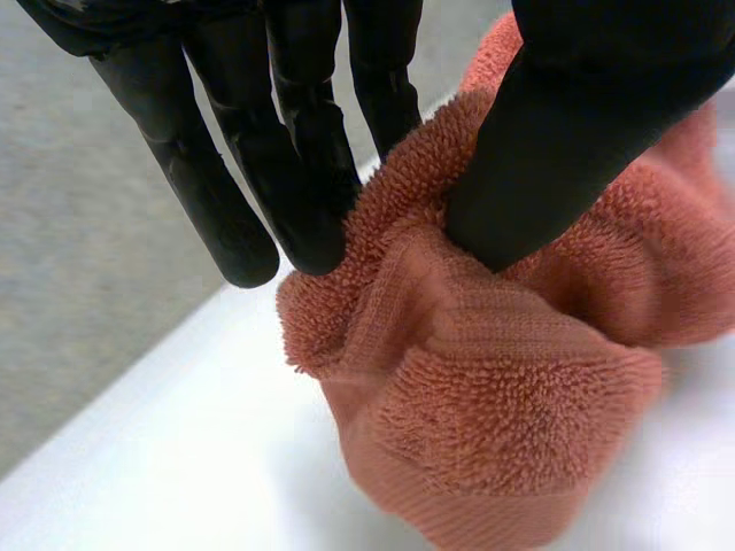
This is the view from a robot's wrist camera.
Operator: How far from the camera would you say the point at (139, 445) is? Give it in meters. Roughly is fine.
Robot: The depth is 0.41 meters.
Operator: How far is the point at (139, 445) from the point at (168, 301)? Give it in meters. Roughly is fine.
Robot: About 0.26 meters.
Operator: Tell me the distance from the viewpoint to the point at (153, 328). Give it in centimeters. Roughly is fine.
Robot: It's about 62 centimeters away.
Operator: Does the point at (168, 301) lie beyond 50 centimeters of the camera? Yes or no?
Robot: yes
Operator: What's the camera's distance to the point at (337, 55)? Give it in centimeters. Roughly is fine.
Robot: 72 centimeters.
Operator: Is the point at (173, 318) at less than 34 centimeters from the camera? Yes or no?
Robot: no
